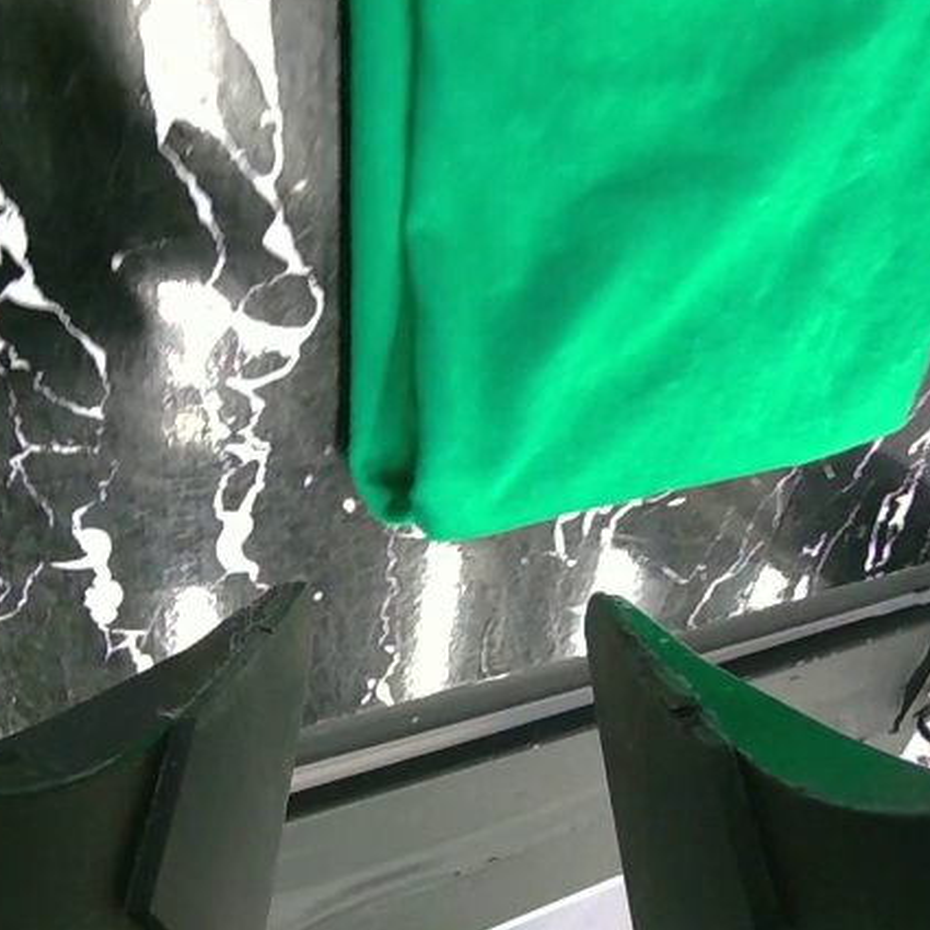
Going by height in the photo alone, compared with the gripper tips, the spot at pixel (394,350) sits higher.
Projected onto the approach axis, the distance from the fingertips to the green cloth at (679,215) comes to 9.4cm.
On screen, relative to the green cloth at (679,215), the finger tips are lower.
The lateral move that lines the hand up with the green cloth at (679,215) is 5.1cm right.
